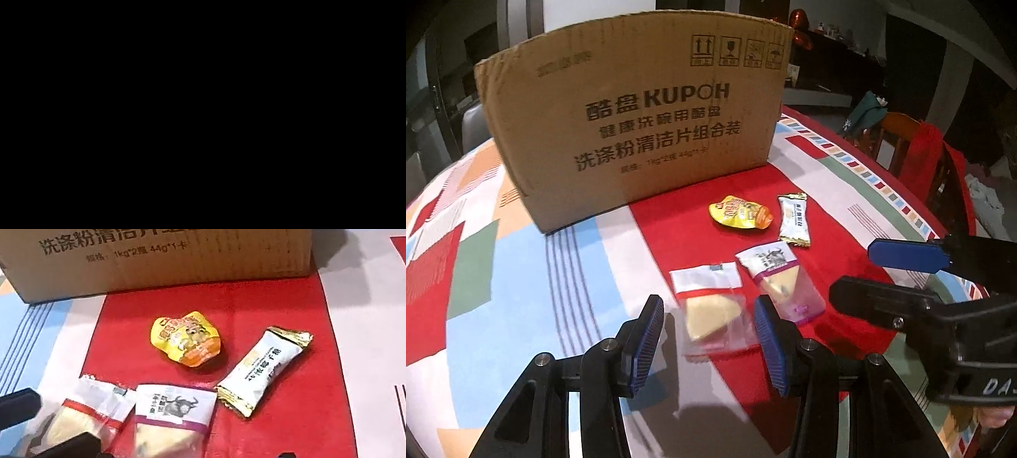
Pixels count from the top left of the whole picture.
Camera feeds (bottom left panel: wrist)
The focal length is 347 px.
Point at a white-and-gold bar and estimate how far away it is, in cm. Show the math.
Location: (263, 376)
Edges: (247, 352), (277, 377)
Span in the image = sqrt((277 - 247)^2 + (377 - 352)^2) = 39 px
Real span ≈ 2.0 cm
Depth = focal length * real span / span in the image = 347 * 2.0 / 39 = 17.8 cm
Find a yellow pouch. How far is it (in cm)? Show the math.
Location: (187, 339)
Edges: (154, 346), (219, 335)
Span in the image = sqrt((219 - 154)^2 + (346 - 335)^2) = 66 px
Real span ≈ 3.8 cm
Depth = focal length * real span / span in the image = 347 * 3.8 / 66 = 20.0 cm
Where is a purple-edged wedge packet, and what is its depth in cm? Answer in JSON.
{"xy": [168, 445], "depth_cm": 15.8}
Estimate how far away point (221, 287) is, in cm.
23.2
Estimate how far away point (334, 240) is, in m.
0.243
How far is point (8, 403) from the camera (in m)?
0.166
